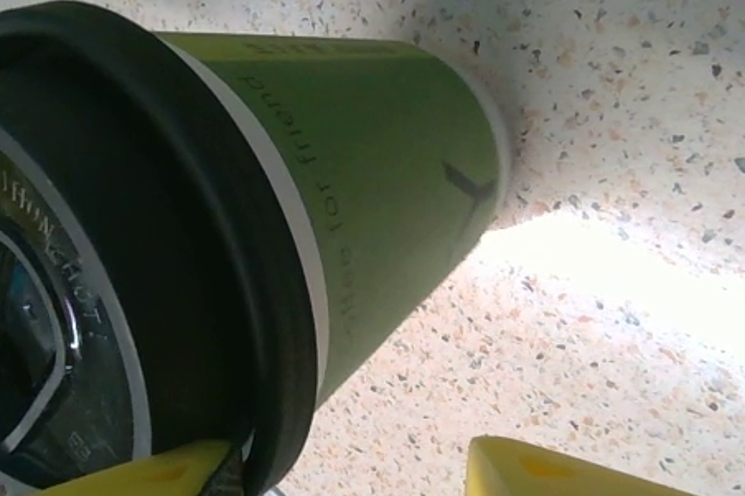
<question>Which side of the frame, right or left, would you cut away to lose the lid near 56,254 while keeping the cup near 370,155?</question>
<answer>Left.</answer>
<question>Suppose the cup near 370,155 is moved to where the lid near 56,254 now sits. Which way does it go in the image, left or right?</question>
<answer>Left.</answer>
